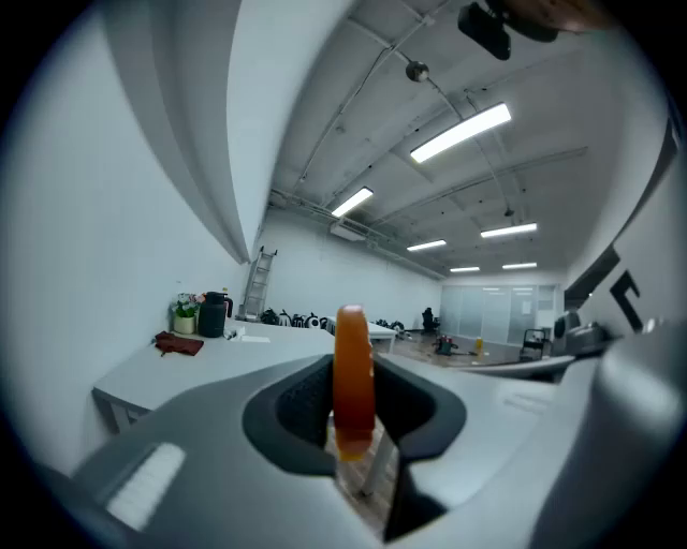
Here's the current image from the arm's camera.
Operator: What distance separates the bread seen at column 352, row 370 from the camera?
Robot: It's 8.7 centimetres away.
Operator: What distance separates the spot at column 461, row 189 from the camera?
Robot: It's 248.8 centimetres away.
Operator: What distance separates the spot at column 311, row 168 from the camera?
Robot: It's 259.3 centimetres away.
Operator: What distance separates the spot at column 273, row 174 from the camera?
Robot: It's 230.3 centimetres away.
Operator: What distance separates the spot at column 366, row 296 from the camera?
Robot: It's 496.5 centimetres away.
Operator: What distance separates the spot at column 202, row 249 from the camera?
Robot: It's 79.3 centimetres away.
